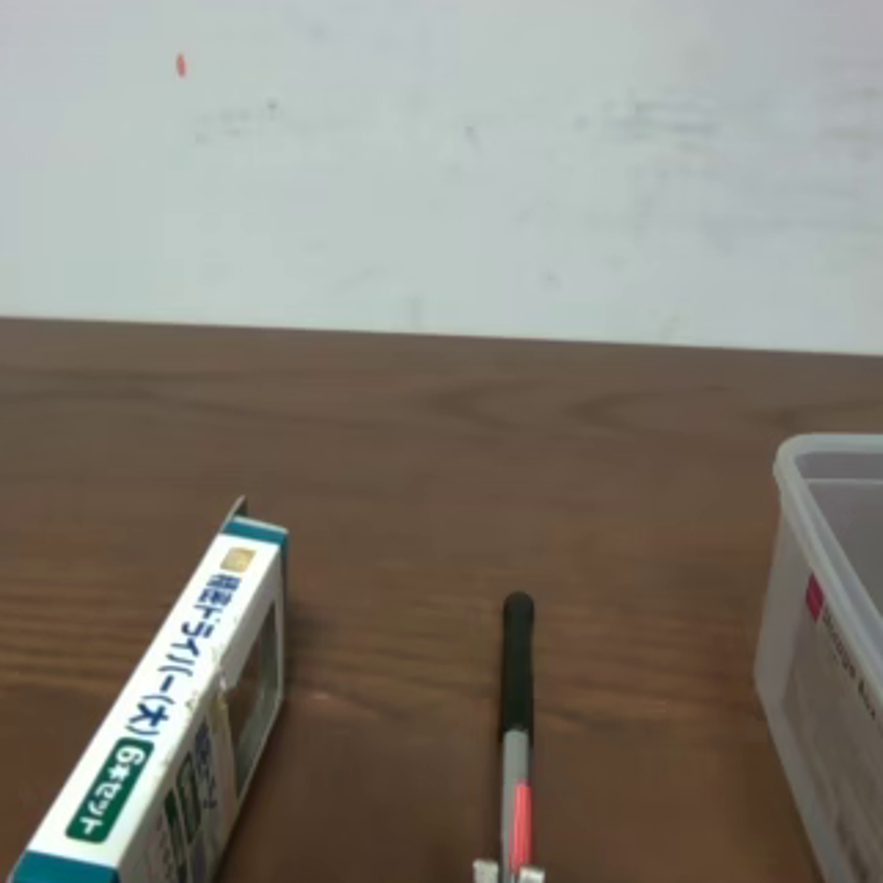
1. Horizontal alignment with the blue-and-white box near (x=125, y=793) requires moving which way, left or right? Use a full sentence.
The lateral correction needed for the blue-and-white box near (x=125, y=793) is to the left.
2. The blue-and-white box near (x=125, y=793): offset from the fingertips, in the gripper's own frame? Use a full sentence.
In the gripper's frame, the offset from the fingertips to the blue-and-white box near (x=125, y=793) is 77 mm left, 79 mm down and 81 mm forward.
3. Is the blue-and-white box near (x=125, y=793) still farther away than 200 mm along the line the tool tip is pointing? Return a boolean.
False
